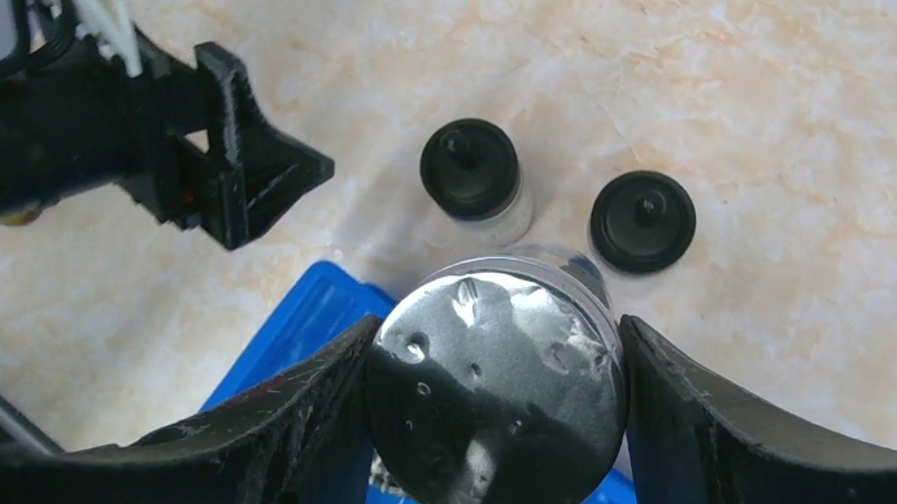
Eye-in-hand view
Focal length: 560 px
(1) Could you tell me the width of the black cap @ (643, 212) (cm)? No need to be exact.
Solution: 6 cm
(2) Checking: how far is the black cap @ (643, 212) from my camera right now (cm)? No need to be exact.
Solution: Looks like 32 cm.
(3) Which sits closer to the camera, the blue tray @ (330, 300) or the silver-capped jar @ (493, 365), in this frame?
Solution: The silver-capped jar, I think.
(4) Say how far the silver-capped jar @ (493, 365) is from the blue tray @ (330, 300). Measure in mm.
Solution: Somewhere around 300 mm.
